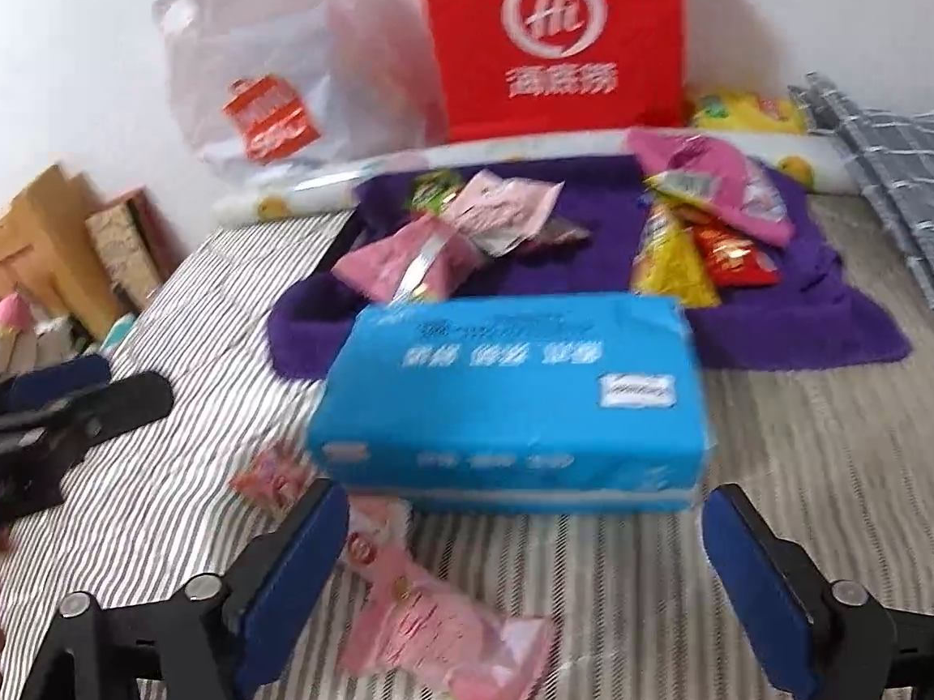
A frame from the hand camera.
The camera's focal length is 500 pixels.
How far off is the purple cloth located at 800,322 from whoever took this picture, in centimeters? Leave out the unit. 23.1
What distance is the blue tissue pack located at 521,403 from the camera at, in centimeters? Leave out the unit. 18.1
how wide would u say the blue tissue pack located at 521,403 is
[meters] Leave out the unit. 0.093
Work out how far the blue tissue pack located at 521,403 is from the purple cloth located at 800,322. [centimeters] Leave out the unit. 15.6
